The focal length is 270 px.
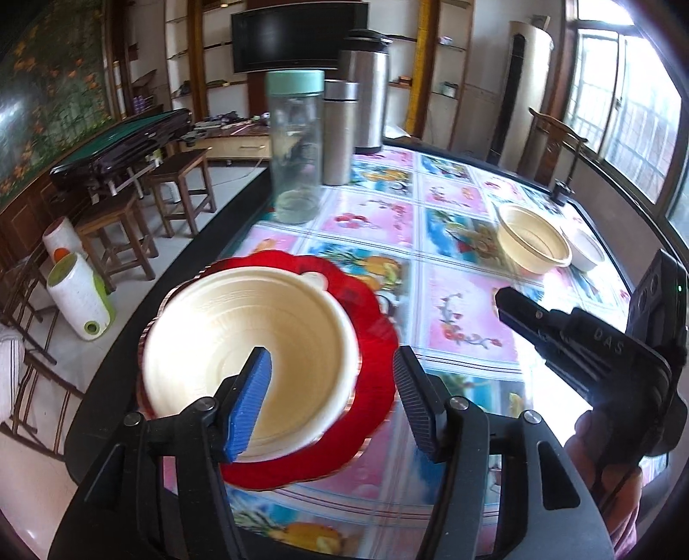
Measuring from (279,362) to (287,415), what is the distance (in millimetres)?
46

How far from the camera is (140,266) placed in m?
1.322

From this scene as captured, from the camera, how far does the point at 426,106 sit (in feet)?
6.029

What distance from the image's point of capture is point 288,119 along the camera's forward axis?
25.9cm

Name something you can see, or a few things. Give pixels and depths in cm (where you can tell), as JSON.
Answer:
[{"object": "glass bottle", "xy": [296, 146]}, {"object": "smaller white bowl", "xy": [584, 254]}, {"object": "red plate", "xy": [366, 309], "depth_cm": 21.7}, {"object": "cream bowl", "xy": [531, 243]}]

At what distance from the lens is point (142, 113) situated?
6.531 feet

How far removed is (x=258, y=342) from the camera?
0.210 m

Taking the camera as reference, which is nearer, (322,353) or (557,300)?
(322,353)

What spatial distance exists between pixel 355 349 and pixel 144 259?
1452mm

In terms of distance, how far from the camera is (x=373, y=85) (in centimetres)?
46.5

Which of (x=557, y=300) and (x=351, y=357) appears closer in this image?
(x=351, y=357)

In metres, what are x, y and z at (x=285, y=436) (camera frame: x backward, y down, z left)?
(-0.126, 0.084, 0.025)

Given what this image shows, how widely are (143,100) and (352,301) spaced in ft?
11.701

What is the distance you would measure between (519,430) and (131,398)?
283mm

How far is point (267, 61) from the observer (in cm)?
176.1

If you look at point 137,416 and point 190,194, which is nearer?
point 137,416

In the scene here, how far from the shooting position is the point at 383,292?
11.24 inches

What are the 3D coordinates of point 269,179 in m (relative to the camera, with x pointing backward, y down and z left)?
(-0.458, -0.190, 0.113)
